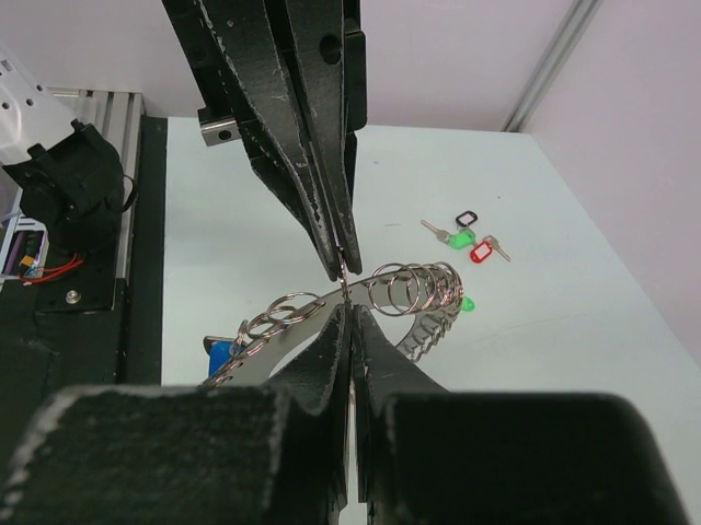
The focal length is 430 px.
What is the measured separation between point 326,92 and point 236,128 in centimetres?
7.3

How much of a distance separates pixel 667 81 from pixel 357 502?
2.550 feet

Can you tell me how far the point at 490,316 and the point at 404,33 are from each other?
0.499 meters

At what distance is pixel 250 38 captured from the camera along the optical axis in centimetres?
14.2

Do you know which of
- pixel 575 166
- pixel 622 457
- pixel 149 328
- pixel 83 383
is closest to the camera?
pixel 622 457

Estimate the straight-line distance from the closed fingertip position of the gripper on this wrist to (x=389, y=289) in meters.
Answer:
0.043

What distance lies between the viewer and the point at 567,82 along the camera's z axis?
2.616 ft

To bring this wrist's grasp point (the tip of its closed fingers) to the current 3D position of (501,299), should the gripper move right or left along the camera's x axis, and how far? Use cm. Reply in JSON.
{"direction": "right", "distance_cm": 20.5}

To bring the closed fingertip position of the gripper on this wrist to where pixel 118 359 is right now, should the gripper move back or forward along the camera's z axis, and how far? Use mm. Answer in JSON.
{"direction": "forward", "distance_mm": 280}

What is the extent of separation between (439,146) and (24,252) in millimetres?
658

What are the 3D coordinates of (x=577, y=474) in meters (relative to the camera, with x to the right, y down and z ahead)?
(0.016, 0.015, 0.031)

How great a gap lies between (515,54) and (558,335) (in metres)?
0.542

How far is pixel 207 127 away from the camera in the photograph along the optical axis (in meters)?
0.203

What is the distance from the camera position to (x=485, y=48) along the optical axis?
780 millimetres

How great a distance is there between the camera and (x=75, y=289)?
18.17 inches

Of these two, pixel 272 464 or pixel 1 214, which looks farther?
pixel 1 214

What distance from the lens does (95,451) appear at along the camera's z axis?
3.2 centimetres

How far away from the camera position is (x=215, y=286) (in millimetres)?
511

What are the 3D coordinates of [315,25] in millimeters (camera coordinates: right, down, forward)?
(-14, -82, 146)

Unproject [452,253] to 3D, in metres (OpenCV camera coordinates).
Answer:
(0.144, -0.018, 0.633)

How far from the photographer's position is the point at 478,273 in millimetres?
619

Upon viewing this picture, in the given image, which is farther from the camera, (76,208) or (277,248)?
(277,248)

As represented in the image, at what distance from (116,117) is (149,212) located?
0.209 m

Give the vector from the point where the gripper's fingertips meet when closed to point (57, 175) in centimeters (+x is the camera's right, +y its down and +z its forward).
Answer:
(-27.3, -10.0, 24.0)

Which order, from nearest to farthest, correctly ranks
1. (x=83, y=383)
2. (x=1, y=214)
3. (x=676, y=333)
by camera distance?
(x=83, y=383) < (x=1, y=214) < (x=676, y=333)

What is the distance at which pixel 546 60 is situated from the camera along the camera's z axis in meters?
0.813

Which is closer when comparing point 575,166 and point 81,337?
point 81,337
